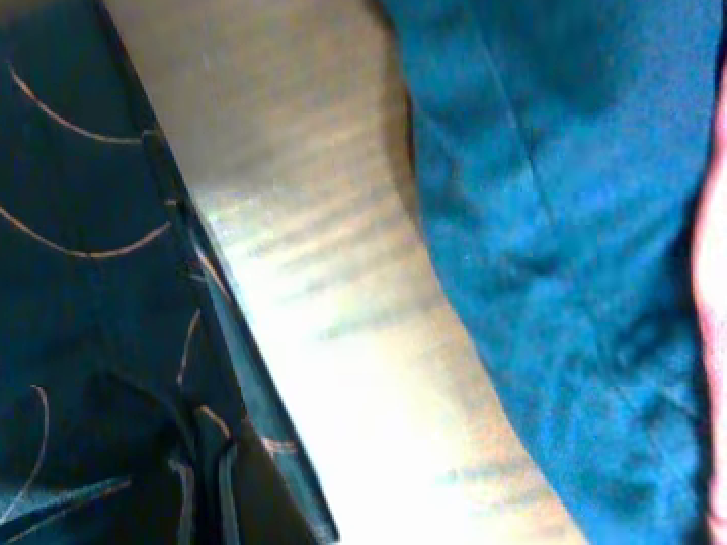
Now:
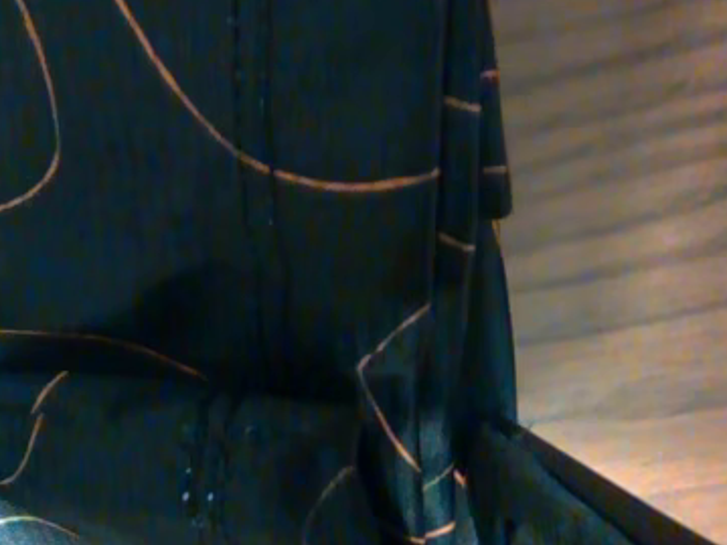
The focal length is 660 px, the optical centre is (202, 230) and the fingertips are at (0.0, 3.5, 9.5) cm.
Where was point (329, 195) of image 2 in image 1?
[123, 256]
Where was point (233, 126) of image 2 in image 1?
[61, 239]
